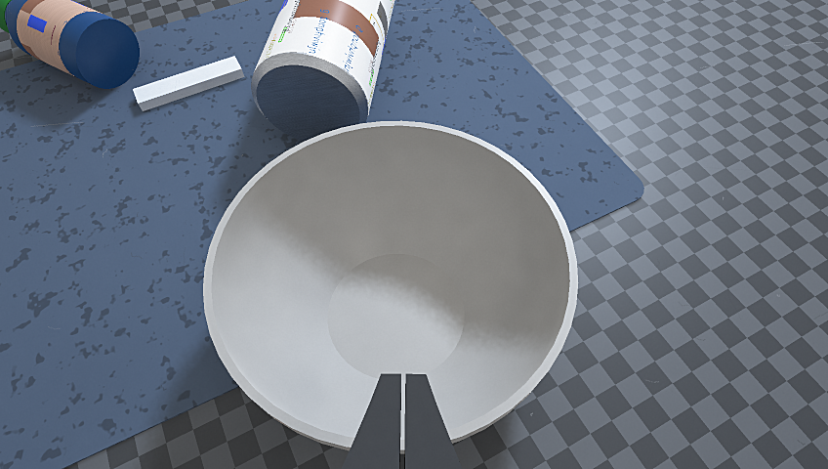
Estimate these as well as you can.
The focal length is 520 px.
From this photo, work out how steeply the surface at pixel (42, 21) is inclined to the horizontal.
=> 28 degrees
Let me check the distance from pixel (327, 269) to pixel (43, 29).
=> 23.9 centimetres
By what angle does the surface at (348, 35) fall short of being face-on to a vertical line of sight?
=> 37 degrees
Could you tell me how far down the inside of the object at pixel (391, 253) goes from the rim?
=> 5.7 centimetres
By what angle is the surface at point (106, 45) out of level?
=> 90 degrees
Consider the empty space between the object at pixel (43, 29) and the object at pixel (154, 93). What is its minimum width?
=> 1.8 centimetres
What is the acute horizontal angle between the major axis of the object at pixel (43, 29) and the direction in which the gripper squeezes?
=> 30 degrees
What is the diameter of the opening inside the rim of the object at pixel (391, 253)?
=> 14.1 centimetres
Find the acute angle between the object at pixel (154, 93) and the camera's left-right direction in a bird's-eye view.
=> 28 degrees
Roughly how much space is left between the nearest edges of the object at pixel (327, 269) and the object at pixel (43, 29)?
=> 17.5 centimetres
